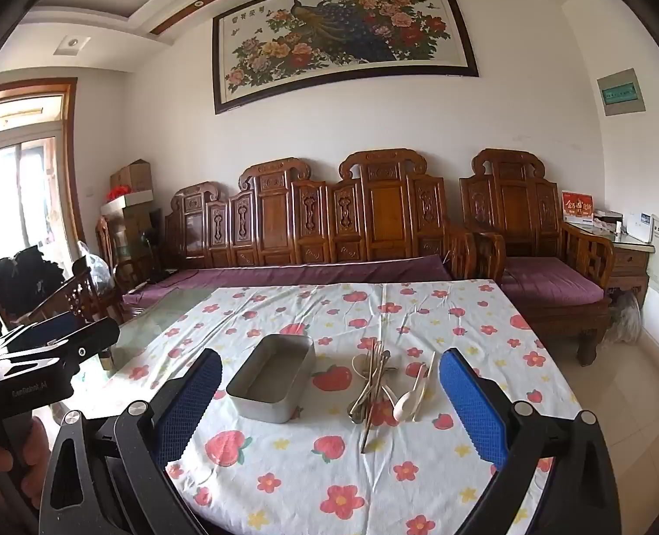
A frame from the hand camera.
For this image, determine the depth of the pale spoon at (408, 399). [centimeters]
39.4 cm
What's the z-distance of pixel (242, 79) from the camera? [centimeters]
148.6 cm
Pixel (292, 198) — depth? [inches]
64.3 in
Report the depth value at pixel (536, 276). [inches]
38.0 in
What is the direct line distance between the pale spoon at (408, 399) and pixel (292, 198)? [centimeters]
144.5 cm
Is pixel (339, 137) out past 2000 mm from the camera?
no
